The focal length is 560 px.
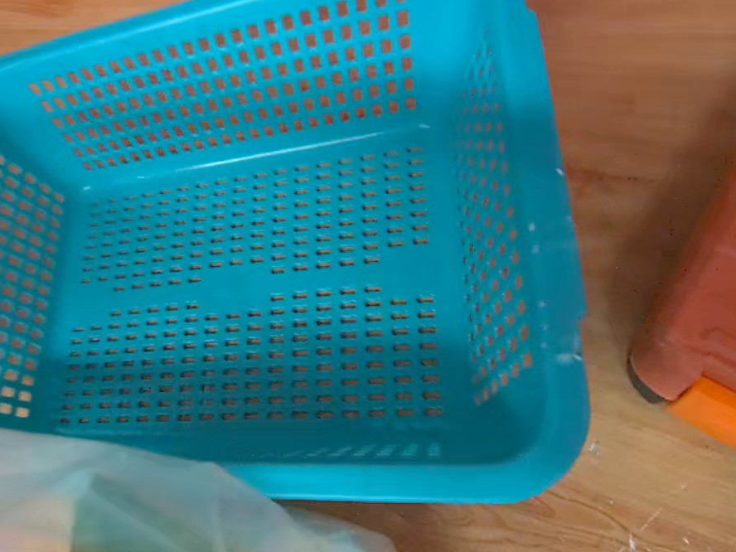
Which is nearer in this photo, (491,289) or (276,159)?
(491,289)

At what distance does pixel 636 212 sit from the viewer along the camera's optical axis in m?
0.36

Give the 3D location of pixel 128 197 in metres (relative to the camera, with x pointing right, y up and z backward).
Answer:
(-0.189, 0.058, -0.415)

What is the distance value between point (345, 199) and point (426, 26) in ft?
0.35

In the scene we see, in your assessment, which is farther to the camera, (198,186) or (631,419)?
(198,186)

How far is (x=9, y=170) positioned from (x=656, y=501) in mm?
434

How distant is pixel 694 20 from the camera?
0.40 metres

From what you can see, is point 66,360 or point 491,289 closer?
point 491,289

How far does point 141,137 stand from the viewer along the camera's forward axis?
0.39m

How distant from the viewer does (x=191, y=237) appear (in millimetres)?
392

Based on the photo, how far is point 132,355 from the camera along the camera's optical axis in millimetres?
362

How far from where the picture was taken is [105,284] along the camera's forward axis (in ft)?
1.27

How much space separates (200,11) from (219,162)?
109 millimetres

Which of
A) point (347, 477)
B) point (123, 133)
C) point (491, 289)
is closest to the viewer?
point (347, 477)

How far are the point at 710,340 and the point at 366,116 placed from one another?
225 millimetres

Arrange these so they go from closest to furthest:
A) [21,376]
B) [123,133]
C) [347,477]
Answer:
[347,477] → [21,376] → [123,133]

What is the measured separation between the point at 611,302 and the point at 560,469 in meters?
0.15

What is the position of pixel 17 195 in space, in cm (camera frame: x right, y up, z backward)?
(-25.4, 5.6, -36.6)

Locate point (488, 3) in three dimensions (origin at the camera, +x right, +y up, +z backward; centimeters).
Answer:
(5.4, 12.3, -30.1)

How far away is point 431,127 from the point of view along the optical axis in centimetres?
39.3

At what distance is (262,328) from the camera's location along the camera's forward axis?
0.36 meters

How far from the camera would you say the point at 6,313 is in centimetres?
33.8
